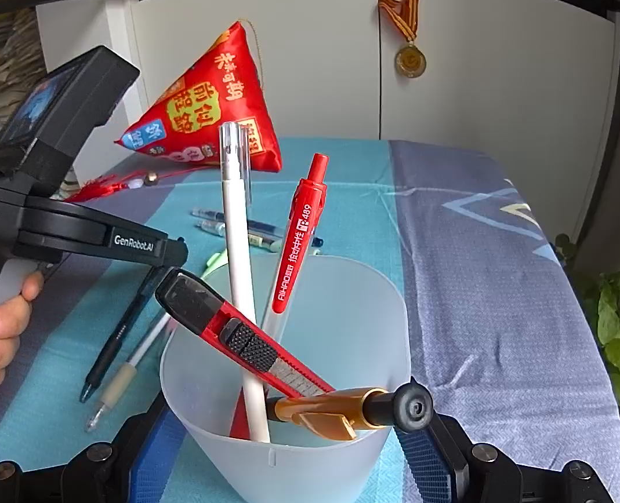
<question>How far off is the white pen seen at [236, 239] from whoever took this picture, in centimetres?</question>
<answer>11.2 cm</answer>
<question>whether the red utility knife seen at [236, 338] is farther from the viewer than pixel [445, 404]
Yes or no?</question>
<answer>no</answer>
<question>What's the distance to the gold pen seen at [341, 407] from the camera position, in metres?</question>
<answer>0.088 m</answer>
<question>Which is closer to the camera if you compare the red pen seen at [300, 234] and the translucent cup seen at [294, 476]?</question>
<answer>the translucent cup</answer>
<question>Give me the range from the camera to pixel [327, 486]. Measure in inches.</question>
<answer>3.8 in</answer>
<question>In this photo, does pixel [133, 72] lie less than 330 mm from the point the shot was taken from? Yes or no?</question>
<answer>yes</answer>
